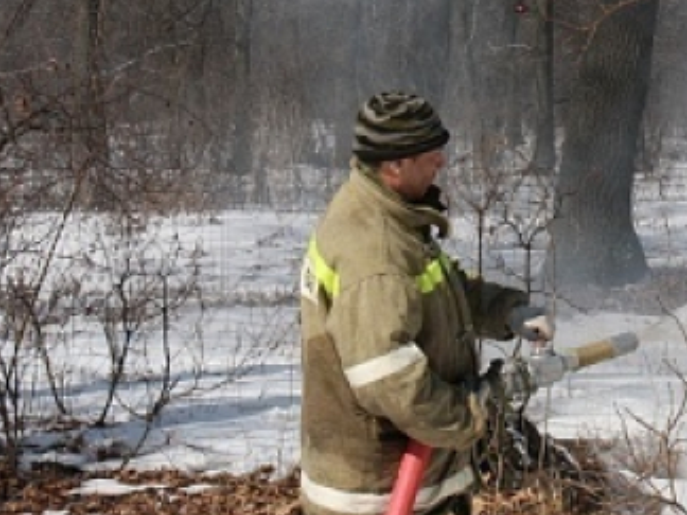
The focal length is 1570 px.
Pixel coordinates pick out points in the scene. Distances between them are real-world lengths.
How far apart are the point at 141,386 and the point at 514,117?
17.0 metres

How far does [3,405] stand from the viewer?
23.5 ft

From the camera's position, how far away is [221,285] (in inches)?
507

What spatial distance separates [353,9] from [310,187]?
2.98 meters

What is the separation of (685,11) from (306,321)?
24.8 meters

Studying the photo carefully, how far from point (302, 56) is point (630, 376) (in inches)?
552

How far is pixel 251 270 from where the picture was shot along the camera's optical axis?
13.8 metres

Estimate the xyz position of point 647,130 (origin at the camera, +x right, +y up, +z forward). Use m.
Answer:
(5.06, 2.11, 25.78)

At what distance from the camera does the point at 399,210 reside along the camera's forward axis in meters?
3.84

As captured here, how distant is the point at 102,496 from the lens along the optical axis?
23.6 ft

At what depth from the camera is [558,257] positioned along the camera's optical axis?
39.4 ft

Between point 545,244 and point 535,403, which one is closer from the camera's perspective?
point 535,403

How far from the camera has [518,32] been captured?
84.8 feet

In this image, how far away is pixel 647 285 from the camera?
11.9m

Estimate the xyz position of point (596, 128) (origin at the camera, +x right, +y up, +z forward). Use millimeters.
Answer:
(1963, 1002, 12053)

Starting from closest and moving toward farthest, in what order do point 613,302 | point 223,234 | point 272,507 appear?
point 272,507 < point 613,302 < point 223,234

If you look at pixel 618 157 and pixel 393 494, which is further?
pixel 618 157

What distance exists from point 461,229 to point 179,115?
330 cm

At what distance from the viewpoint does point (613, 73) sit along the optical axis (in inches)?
470

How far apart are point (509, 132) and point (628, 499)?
56.1 ft

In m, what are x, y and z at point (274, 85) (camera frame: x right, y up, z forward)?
(-0.87, 2.18, 20.08)

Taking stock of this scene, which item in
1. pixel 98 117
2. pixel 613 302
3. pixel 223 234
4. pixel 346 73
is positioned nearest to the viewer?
pixel 98 117
